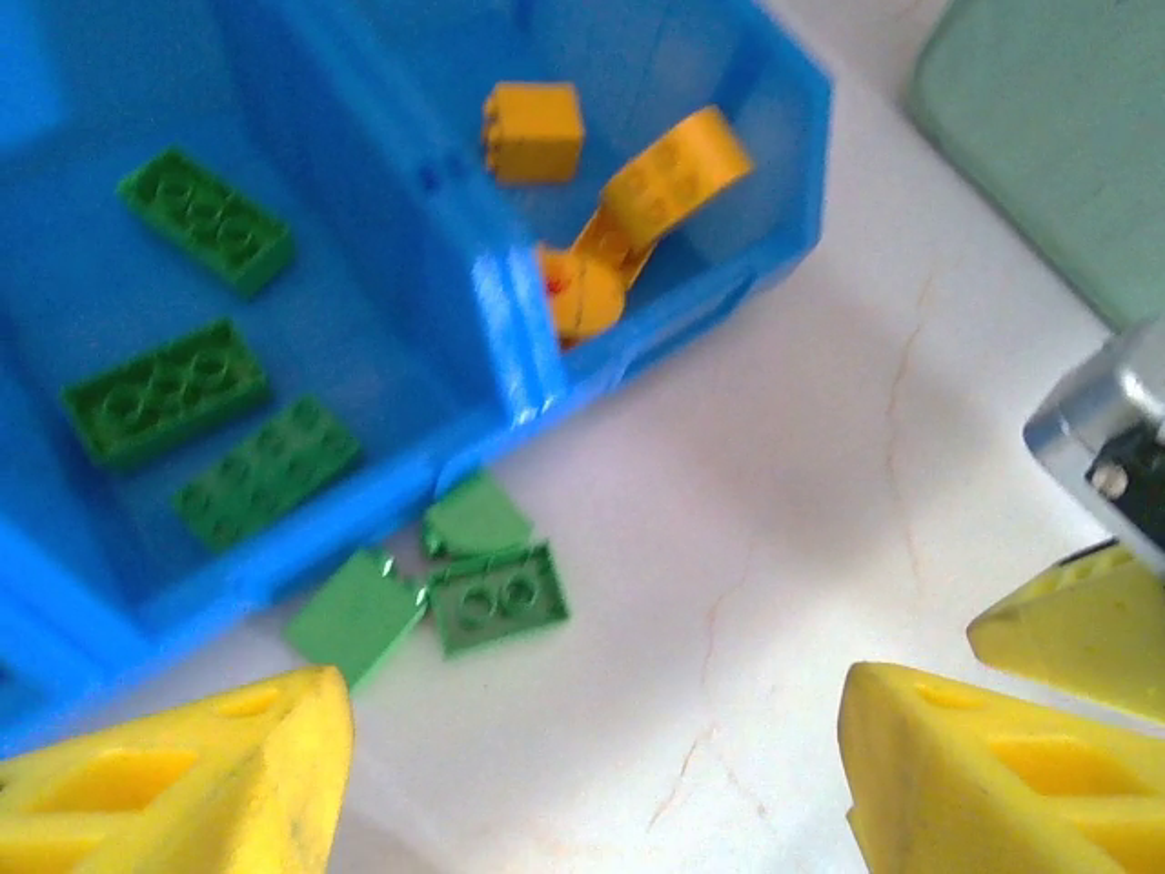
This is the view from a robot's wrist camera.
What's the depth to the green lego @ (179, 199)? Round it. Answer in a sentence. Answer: The image puts the green lego @ (179, 199) at a depth of 30 cm.
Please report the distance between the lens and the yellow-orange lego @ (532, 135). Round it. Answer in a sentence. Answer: The camera is separated from the yellow-orange lego @ (532, 135) by 33 cm.
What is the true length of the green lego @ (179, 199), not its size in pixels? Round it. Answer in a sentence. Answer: Tip to tip, the green lego @ (179, 199) measures about 7 cm.
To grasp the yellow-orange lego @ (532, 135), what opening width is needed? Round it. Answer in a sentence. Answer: The physical width of the yellow-orange lego @ (532, 135) comes out to 5 cm.
